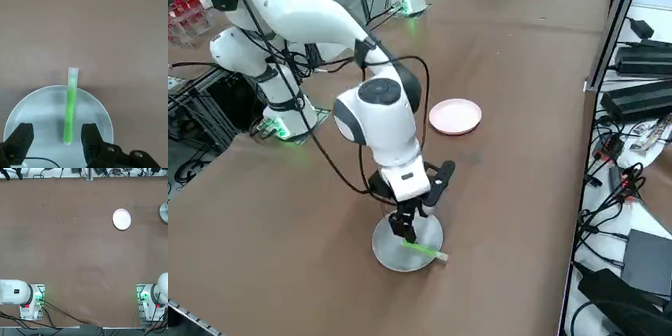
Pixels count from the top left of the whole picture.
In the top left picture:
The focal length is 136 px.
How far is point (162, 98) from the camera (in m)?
0.256
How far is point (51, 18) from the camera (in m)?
0.235
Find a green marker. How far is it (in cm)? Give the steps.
Pixel: (70, 105)
Edges: (67, 144), (73, 67)
Size in pixels = √((73 - 67)² + (144 - 67)²) = 77 px
Actual size ≈ 13.5 cm
Distance = focal length × actual size / size in pixels = 136 × 13.5 / 77 = 23.8 cm
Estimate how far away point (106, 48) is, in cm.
24.4
